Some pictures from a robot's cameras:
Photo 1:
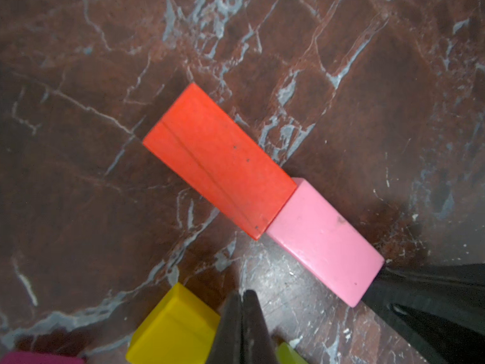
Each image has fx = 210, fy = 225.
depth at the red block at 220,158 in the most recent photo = 8.6 cm
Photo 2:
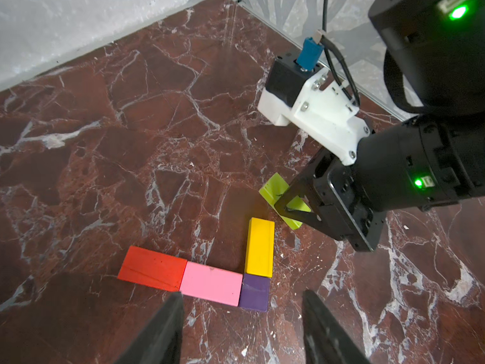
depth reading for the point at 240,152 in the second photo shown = 30.9 cm
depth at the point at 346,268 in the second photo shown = 26.9 cm
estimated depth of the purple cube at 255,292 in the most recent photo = 22.2 cm
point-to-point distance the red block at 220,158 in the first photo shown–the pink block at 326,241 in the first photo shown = 6.0 cm
